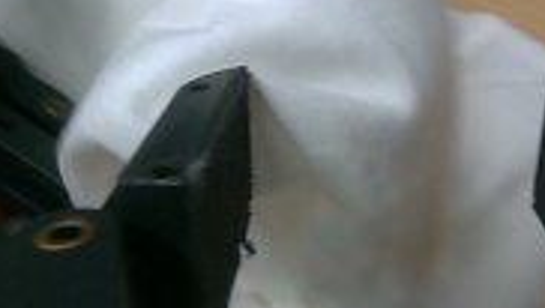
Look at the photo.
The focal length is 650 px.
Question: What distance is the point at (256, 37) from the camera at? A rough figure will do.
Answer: The point at (256, 37) appears at a camera distance of 11 centimetres.

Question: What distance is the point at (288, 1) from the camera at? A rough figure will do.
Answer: The point at (288, 1) appears at a camera distance of 11 centimetres.

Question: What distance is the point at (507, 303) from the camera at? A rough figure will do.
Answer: The point at (507, 303) appears at a camera distance of 19 centimetres.

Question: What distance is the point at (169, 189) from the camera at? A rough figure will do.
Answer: The point at (169, 189) appears at a camera distance of 7 centimetres.

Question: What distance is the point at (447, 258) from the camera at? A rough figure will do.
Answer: The point at (447, 258) appears at a camera distance of 20 centimetres.

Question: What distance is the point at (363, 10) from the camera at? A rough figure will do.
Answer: The point at (363, 10) appears at a camera distance of 12 centimetres.

